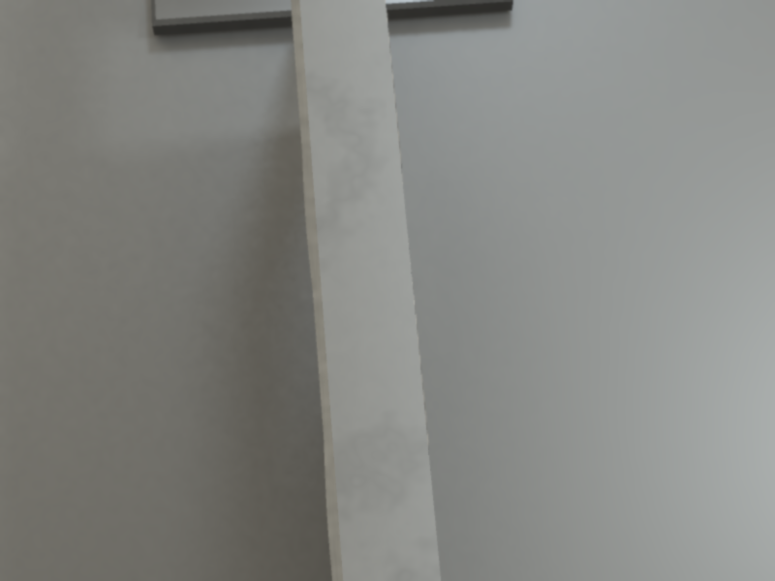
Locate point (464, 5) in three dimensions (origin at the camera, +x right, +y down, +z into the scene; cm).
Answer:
(3.4, -12.6, 76.3)

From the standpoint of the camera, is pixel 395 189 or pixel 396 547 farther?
pixel 395 189

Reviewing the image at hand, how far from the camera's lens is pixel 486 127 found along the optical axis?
75.0cm

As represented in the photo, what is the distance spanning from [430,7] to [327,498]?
280mm

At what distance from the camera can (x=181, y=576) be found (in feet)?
2.21

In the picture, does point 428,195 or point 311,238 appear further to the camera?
point 428,195

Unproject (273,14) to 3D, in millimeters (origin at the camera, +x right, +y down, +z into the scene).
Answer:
(-50, -122, 758)

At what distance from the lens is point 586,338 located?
2.341 feet

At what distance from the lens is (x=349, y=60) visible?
0.56 m

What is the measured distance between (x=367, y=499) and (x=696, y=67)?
1.092 feet

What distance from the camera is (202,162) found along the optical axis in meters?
0.74

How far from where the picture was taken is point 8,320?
715 millimetres

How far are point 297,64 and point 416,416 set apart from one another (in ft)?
0.53

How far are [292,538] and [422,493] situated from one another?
183mm

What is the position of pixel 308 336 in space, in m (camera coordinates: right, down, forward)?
(-0.033, 0.019, 0.713)

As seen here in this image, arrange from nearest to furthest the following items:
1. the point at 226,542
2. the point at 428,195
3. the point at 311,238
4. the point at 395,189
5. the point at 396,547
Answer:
the point at 396,547 → the point at 395,189 → the point at 311,238 → the point at 226,542 → the point at 428,195

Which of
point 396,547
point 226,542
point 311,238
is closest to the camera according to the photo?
point 396,547

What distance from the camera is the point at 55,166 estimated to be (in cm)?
74.2

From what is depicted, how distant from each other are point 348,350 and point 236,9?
0.913 feet

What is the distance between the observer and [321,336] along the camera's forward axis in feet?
1.83

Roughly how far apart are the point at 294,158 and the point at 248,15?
69mm

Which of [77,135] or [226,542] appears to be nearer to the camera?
[226,542]

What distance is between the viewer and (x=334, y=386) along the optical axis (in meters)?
0.52
